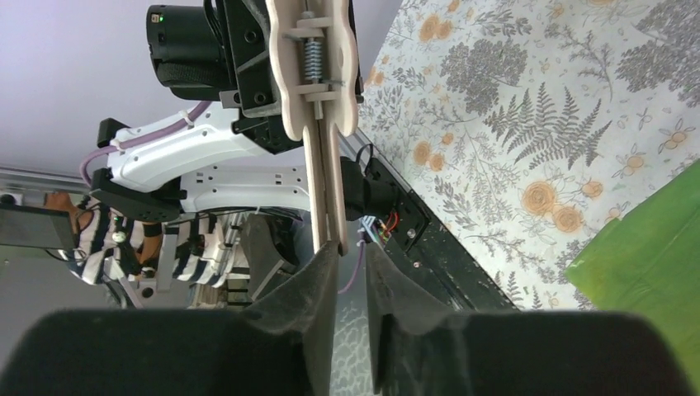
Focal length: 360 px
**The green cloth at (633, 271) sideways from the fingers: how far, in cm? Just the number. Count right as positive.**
15.3

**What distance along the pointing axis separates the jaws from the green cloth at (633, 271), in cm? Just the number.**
1.3

